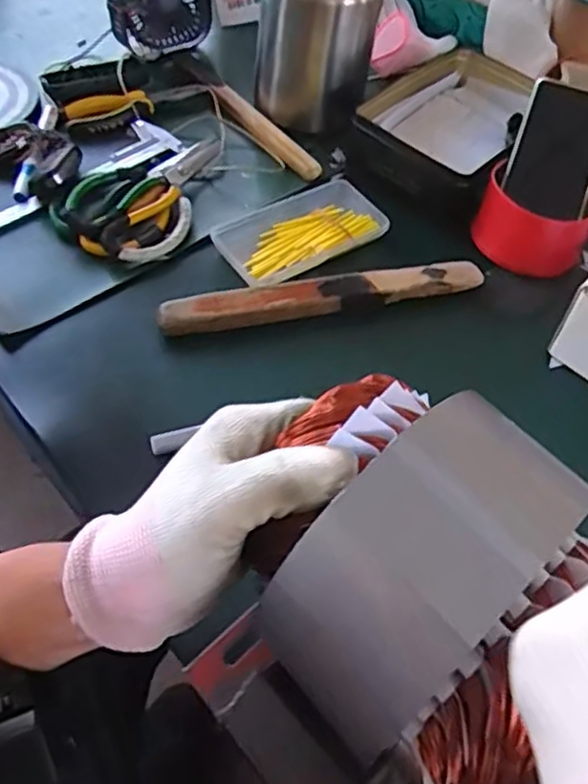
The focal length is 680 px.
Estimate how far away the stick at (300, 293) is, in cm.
57.2
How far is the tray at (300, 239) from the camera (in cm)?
62.8
